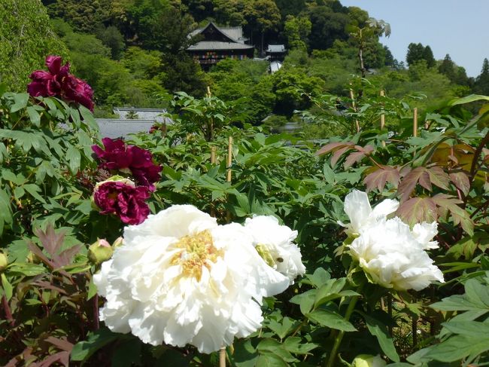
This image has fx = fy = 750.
Input: How long is the magenta peony blossom @ <129, 160> in actual size (millimeters)? Leave out the unit.
Output: 135
Input: teleop here, will the flower center @ <196, 253> fit between the pads at 100 mm open? True or false?
Output: true
Input: Width of the white flower cluster @ <195, 277> greater than 100 mm? True or false?
Output: true
Input: what is distance of the white flower cluster @ <195, 277> to the camera
[millimeters] Leave out the unit.
Output: 938
Input: Does the flower center @ <196, 253> or the magenta peony blossom @ <129, 160> sit farther from the camera?
Output: magenta peony blossom
